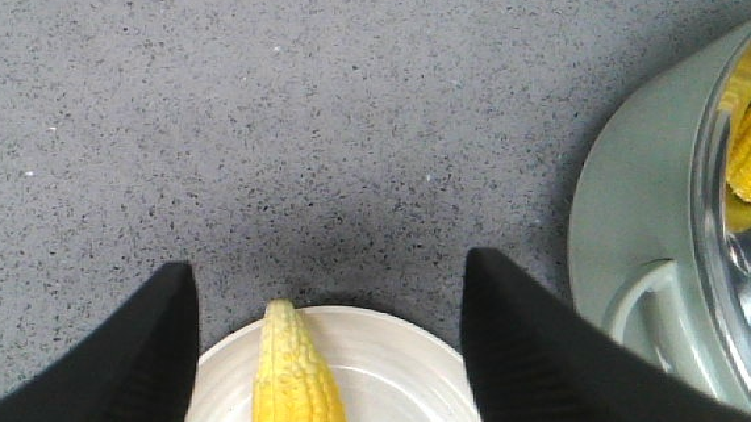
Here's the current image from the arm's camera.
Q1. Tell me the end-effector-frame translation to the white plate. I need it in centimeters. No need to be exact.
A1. It's 5cm right, 18cm down and 15cm forward.

